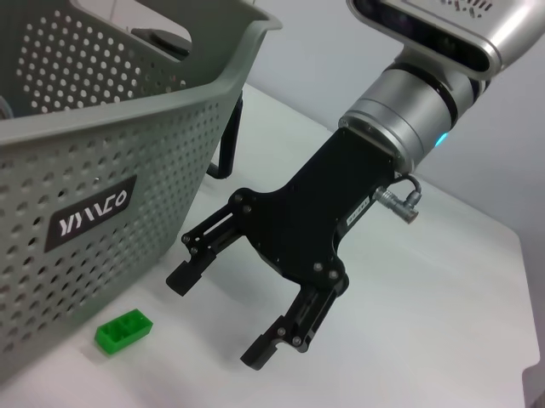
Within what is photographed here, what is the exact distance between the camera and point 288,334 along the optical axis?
0.943ft

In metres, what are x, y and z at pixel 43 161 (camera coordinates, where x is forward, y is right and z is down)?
(0.188, -0.080, -0.016)

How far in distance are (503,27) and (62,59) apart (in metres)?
0.335

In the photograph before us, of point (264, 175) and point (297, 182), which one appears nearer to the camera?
point (297, 182)

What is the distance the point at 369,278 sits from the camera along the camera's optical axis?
0.518m

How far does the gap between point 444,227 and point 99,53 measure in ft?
1.707

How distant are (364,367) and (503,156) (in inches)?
22.70

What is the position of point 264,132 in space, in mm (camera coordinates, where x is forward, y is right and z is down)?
(766, -3, -112)

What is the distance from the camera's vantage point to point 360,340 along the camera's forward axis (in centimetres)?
42.3

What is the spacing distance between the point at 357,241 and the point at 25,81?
1.192 feet

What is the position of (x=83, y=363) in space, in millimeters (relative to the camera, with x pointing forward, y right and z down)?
(296, -103, 88)

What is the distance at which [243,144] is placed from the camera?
687 millimetres

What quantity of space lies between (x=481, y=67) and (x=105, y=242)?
211 mm

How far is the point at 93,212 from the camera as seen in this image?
0.785ft

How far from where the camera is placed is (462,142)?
85.8 centimetres

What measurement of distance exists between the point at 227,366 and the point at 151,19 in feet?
1.645

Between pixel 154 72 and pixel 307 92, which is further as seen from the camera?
pixel 307 92

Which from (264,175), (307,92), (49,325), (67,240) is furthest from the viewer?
(307,92)

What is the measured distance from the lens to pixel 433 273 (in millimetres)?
593

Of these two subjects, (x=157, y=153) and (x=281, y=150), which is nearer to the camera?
(x=157, y=153)

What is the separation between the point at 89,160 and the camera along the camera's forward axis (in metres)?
0.215

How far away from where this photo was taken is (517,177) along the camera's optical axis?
84.2cm

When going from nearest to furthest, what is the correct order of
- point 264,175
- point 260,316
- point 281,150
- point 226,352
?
point 226,352, point 260,316, point 264,175, point 281,150
